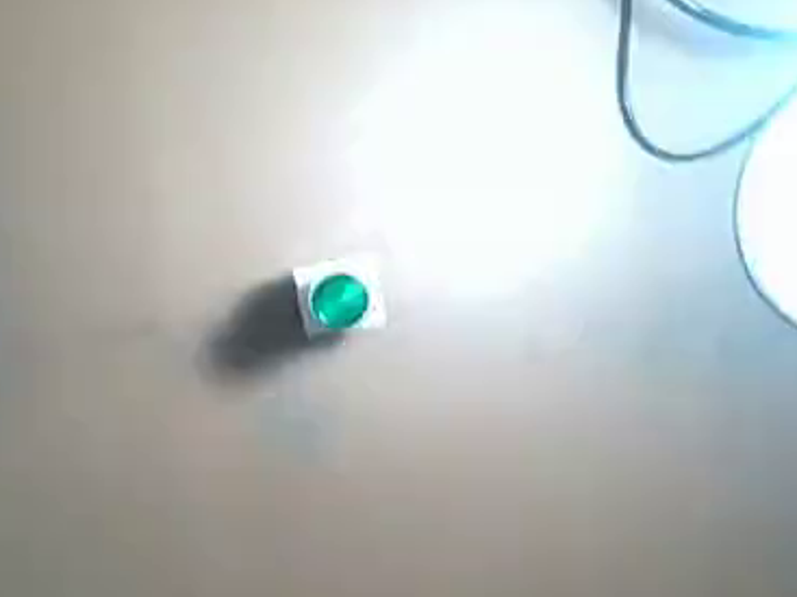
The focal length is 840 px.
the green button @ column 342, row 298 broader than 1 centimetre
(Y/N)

Y

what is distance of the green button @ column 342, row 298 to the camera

34.2 centimetres

